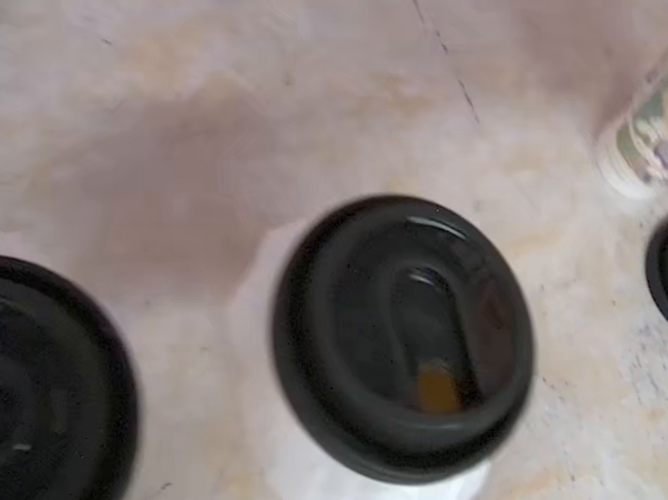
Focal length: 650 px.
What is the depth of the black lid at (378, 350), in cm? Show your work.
True size ≈ 8.0 cm
Edge pixels: (287, 396), (516, 281)
Apparent size = √((516 − 287)² + (396 − 281)²) = 256 px
Depth = focal length × true size / apparent size = 650 × 8.0 / 256 = 20.3 cm
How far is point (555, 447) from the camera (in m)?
0.40
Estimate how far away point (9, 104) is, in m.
0.39
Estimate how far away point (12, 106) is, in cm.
38.5
